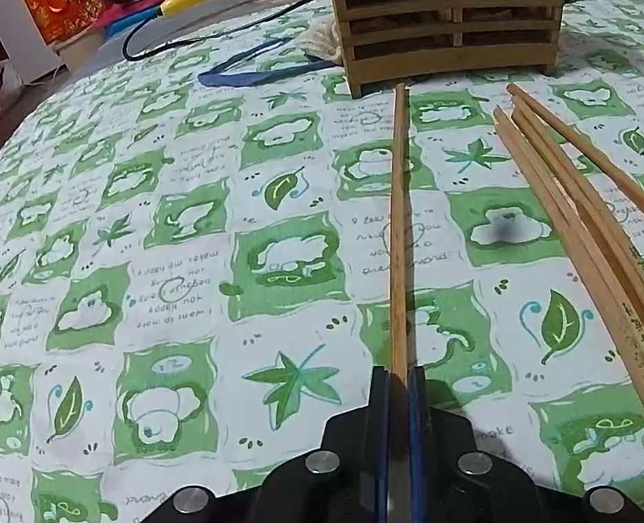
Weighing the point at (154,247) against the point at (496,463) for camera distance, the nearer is the point at (496,463).
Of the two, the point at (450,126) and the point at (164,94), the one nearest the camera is the point at (450,126).
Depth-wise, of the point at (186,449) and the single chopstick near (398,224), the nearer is the point at (186,449).
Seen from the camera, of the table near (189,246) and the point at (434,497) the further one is the table near (189,246).
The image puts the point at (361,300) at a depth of 15 centimeters.
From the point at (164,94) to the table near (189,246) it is 19 centimeters.
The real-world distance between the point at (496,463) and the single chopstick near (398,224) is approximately 11 centimeters.
